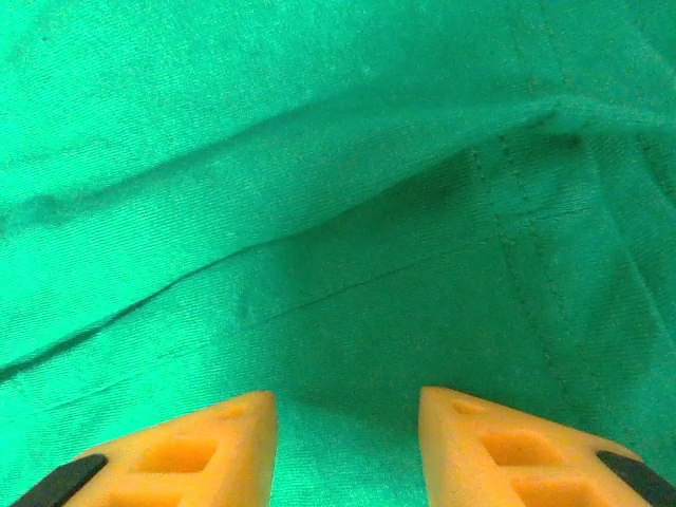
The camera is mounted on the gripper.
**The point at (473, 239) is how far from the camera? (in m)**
I'd say 0.085 m.

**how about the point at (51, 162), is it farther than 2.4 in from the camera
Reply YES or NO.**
YES.

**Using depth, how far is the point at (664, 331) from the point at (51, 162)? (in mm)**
Straight line: 153 mm.

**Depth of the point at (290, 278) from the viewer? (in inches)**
Somewhere near 3.8 in.

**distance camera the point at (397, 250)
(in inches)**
It's 3.6 in away.

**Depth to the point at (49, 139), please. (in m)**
I'd say 0.117 m.

